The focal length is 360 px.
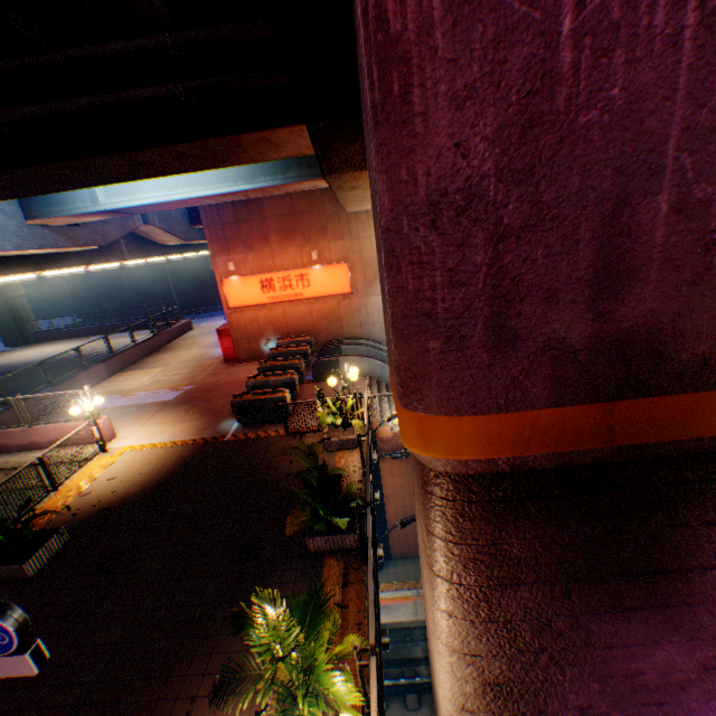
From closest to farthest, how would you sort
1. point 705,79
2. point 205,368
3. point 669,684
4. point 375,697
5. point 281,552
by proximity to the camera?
point 705,79 → point 669,684 → point 375,697 → point 281,552 → point 205,368

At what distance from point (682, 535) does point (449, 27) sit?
11.4ft

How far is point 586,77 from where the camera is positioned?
5.32 ft

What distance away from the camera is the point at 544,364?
6.82ft

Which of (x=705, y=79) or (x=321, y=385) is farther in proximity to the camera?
(x=321, y=385)

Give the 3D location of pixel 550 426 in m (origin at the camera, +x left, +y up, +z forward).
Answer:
(-1.19, -0.43, 2.21)

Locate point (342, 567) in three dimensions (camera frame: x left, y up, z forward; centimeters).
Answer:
(29, -407, 695)

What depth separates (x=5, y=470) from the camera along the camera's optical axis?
13.3 metres

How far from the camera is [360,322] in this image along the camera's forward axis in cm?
1970

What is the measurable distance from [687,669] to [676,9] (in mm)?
4624

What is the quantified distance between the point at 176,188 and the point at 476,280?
1148 cm

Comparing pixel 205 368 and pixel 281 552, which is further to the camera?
pixel 205 368

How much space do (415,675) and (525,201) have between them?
14683mm

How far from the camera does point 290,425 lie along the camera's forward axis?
1176cm

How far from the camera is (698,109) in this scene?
1658 mm

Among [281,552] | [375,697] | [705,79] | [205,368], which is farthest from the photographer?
[205,368]

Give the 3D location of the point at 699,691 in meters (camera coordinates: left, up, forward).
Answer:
(-2.99, -2.92, 3.13)

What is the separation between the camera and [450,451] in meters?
2.32

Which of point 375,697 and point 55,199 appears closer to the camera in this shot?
point 375,697

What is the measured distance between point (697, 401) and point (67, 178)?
30.1 feet

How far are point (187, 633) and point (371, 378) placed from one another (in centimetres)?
1089

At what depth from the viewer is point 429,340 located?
6.90ft

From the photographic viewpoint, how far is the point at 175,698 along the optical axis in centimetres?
525
